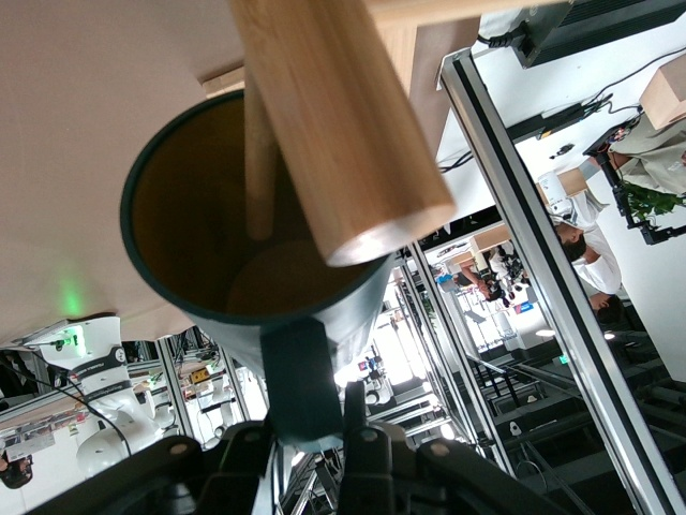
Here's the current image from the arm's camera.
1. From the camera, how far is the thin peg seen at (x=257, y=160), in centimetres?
12.6 centimetres.
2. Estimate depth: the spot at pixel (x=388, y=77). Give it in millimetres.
Its depth is about 68 millimetres.
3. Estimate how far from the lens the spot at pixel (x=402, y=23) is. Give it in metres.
Somewhere near 0.080 metres.
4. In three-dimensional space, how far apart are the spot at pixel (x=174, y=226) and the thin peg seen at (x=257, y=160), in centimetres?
Best guess: 3.7 centimetres.
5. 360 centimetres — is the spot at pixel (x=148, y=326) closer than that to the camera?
Yes
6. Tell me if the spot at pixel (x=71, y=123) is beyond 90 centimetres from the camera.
No
